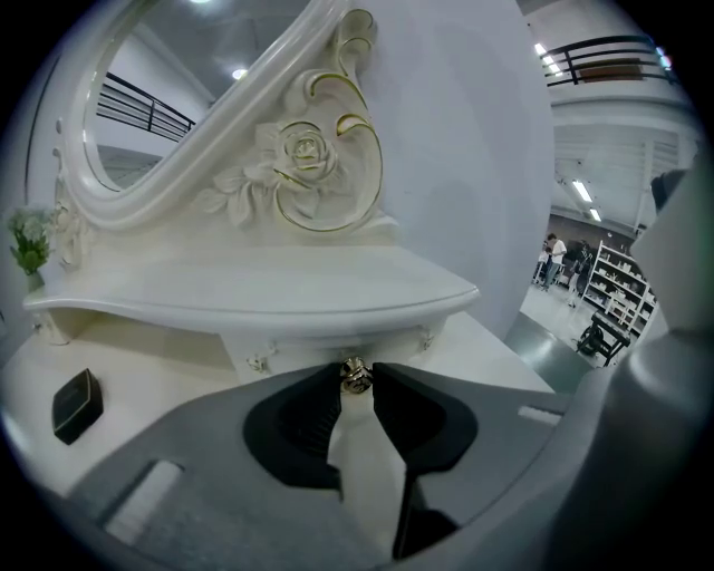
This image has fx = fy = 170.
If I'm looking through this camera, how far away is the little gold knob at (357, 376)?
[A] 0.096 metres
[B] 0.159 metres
A

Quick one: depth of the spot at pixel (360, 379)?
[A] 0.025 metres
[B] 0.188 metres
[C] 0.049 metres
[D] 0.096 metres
D

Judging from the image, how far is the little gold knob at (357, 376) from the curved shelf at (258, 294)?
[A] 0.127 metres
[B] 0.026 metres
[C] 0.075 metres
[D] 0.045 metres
C

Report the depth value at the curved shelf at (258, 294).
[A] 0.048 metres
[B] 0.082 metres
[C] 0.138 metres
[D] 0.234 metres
B

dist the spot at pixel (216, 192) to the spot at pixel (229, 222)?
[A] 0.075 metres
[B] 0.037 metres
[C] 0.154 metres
B

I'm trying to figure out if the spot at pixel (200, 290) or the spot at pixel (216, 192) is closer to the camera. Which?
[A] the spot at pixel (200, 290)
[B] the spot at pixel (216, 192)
A

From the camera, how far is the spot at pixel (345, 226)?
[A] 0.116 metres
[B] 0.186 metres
B

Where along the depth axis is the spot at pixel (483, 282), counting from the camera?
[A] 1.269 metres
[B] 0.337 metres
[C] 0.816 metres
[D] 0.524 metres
B

